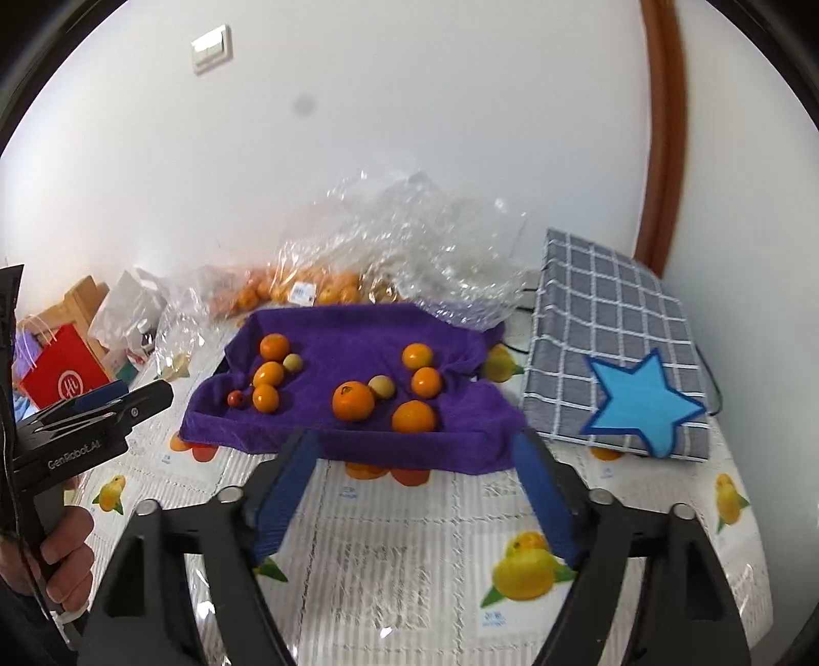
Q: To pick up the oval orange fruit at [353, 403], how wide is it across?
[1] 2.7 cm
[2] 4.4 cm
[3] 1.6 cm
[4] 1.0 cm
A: 2
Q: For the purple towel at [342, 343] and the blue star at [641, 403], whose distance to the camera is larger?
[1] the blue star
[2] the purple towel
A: 2
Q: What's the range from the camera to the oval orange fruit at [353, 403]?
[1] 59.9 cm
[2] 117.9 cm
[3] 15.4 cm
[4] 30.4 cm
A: 4
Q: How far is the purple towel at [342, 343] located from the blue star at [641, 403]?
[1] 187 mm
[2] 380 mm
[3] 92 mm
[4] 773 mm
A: 2
